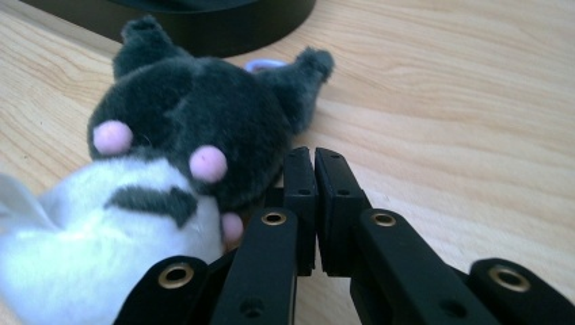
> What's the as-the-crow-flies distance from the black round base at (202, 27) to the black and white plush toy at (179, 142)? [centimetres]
approximately 9.7 cm
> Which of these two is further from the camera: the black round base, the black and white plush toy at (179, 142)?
the black round base
